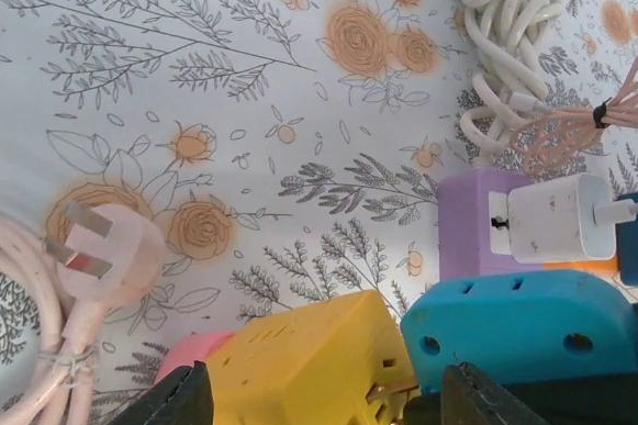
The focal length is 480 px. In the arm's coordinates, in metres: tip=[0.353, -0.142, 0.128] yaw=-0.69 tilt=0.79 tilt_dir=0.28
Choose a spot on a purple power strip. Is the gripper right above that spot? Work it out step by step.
Purple power strip: at (465, 257)
Where the gripper would land: (270, 373)
Gap right in the image ≈ 0.143 m
Gap up in the image ≈ 0.042 m
Image right, in the arm's axes = (cos(yaw), sin(yaw)) = (cos(-0.69), sin(-0.69)) = (0.771, -0.637)
Image up, in the arm's axes = (-sin(yaw), cos(yaw)) = (0.637, 0.771)
Move = gap right * image right + gap up * image up = 0.143 * (0.771, -0.637) + 0.042 * (0.637, 0.771) = (0.137, -0.059) m
Goal = tip + move = (0.353, -0.142) + (0.137, -0.059) = (0.490, -0.201) m
Length of the move = sqrt(0.137^2 + (-0.059)^2) = 0.149 m
Lined up (within 0.02 m)? 0.149 >= 0.02, so no
